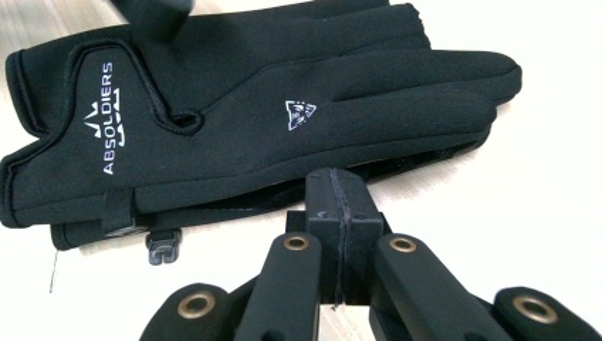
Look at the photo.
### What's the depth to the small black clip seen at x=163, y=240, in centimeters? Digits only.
13.2

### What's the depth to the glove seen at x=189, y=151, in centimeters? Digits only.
13.4

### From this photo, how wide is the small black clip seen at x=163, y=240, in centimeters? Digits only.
1.3

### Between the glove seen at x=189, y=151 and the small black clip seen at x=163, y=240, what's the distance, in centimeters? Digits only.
4.0

